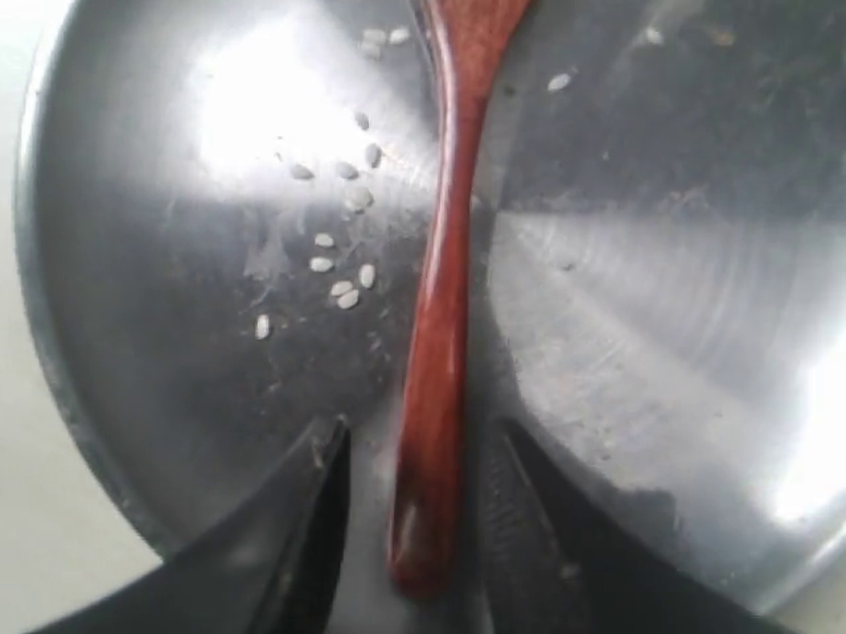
fingers to the spoon forward along the gripper's axis: 49 mm
Image up/down needed from the gripper's centerline for the spoon: up
the spoon offset left or right of the fingertips: right by 12 mm
